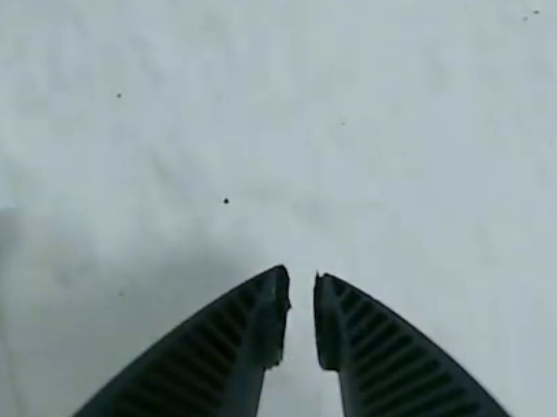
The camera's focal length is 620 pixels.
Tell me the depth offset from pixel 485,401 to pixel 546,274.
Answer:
~6.7 cm
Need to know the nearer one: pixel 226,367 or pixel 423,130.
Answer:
pixel 226,367
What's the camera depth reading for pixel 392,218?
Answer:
~16.0 cm
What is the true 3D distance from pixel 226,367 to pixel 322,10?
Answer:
~9.9 cm
